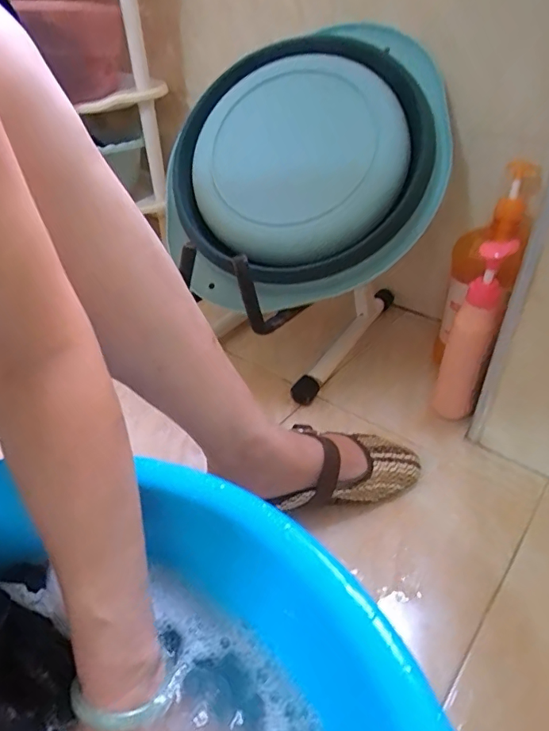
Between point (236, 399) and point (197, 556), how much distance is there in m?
0.139

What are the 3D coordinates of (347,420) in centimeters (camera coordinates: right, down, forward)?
(9.6, 7.3, 64.7)

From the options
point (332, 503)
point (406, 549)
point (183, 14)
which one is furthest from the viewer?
point (183, 14)

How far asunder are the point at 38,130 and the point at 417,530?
479 millimetres

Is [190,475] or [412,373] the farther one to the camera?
[412,373]

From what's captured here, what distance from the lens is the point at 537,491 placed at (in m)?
0.548

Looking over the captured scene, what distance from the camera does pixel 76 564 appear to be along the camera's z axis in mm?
292

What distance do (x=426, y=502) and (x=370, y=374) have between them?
0.224 m

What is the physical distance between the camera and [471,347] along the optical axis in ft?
1.961

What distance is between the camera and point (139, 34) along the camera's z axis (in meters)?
0.804

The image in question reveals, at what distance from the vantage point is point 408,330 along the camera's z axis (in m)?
0.813

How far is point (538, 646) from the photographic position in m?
0.421

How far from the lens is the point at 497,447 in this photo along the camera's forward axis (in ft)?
1.938

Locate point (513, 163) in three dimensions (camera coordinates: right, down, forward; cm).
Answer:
(28.4, -24.0, 58.1)

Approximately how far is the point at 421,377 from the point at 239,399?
0.352 meters

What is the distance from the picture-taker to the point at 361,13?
0.638 m

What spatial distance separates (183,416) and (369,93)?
0.450 meters

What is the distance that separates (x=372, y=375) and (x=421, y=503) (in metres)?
0.224

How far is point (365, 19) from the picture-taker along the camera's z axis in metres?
0.641

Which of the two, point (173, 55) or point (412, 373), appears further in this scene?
point (173, 55)

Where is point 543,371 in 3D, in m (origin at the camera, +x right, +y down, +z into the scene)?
(0.301, 0.007, 0.548)

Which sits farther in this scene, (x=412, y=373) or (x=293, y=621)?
(x=412, y=373)

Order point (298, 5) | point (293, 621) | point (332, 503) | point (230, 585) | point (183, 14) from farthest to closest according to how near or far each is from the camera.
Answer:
1. point (183, 14)
2. point (298, 5)
3. point (332, 503)
4. point (230, 585)
5. point (293, 621)
